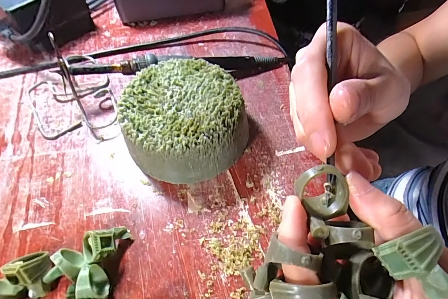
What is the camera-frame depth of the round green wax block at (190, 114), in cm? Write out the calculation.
Opposite edges: (118, 122), (248, 122)
Actual size across the view ≈ 11.4 cm
Apparent size = 248 - 118 = 130 px
Focal length ≈ 280 px
Distance = focal length × actual size / apparent size = 280 × 11.4 / 130 = 24.6 cm
